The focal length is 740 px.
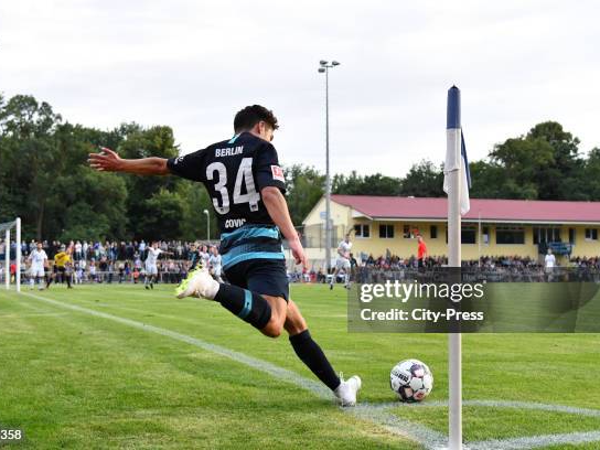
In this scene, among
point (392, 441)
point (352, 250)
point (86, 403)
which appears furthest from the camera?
point (352, 250)

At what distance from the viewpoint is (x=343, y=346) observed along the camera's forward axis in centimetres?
1120

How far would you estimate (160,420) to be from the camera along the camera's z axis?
588 cm

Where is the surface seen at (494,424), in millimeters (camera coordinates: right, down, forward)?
(1520, 1554, 5786)

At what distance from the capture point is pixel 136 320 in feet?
51.8

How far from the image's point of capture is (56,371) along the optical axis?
8.45 m

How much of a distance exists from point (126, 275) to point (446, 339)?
126ft

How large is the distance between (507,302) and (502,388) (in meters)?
18.4

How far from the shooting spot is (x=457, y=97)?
4993 millimetres

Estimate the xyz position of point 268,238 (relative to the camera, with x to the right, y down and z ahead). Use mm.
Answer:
(-255, 112, 5969)

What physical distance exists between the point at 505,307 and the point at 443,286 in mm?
18817

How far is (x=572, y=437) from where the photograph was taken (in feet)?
17.6

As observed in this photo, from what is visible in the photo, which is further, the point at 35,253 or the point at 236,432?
the point at 35,253

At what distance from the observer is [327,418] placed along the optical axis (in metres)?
5.99

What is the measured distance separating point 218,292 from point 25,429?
1.85m

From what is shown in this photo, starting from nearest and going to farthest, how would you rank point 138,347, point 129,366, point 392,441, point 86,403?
point 392,441, point 86,403, point 129,366, point 138,347

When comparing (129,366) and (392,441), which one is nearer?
(392,441)

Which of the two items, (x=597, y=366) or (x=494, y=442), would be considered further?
(x=597, y=366)

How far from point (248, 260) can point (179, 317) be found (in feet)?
37.2

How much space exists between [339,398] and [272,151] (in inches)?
93.6

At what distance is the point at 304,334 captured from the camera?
6.47 metres

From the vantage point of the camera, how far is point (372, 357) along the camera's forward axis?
391 inches

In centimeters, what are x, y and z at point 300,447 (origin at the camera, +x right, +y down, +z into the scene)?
(0, 152, 503)
